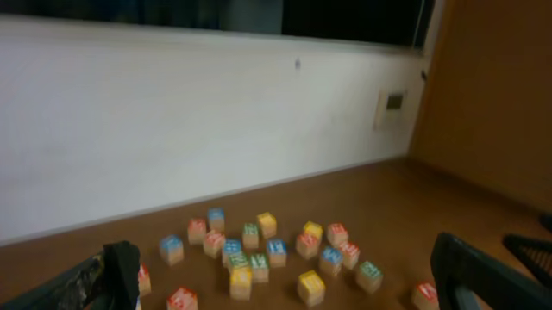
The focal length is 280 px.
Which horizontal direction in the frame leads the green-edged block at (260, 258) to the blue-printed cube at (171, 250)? left
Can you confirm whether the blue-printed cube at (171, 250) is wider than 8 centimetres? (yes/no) no
